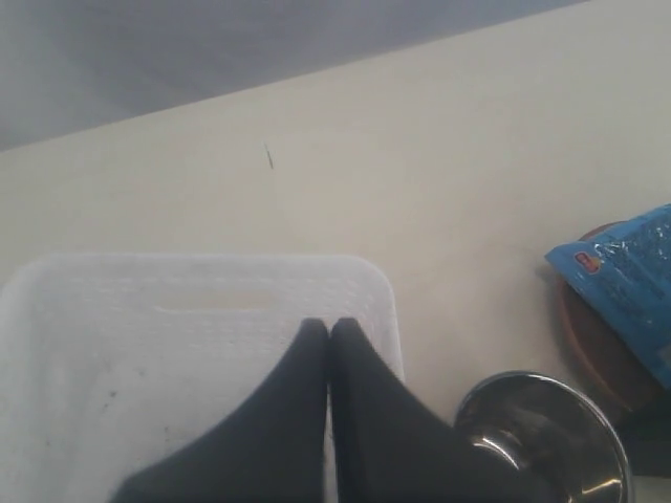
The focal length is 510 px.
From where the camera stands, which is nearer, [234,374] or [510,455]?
[510,455]

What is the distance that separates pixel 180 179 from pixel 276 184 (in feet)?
0.206

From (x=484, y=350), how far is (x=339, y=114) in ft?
0.665

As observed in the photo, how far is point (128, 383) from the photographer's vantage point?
262mm

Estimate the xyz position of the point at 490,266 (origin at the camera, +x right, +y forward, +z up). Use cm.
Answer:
(9.8, 32.6, -2.4)

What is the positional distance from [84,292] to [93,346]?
4.5cm

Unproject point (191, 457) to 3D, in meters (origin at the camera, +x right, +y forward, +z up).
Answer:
(-0.017, 0.061, -0.027)

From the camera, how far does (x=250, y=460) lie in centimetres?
6.0

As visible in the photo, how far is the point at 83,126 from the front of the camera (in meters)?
0.366

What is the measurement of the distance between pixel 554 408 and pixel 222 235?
205 mm

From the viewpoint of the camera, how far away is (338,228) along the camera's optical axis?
1.087 ft

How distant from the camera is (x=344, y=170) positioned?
0.362 metres

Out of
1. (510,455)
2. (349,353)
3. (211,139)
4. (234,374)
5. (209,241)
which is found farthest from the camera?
(211,139)

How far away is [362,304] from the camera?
0.221 metres

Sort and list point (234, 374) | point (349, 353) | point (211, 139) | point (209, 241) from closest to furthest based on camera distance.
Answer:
point (349, 353) → point (234, 374) → point (209, 241) → point (211, 139)

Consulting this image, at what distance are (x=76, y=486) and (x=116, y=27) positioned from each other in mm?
265

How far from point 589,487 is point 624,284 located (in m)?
0.128

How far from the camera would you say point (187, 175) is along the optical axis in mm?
345

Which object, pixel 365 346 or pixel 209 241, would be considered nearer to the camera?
pixel 365 346

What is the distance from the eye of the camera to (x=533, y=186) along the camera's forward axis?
0.370m

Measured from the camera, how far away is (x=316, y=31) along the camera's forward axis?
0.400 m

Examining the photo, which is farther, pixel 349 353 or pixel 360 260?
pixel 360 260

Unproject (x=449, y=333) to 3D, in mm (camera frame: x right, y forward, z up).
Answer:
(66, 296, -60)
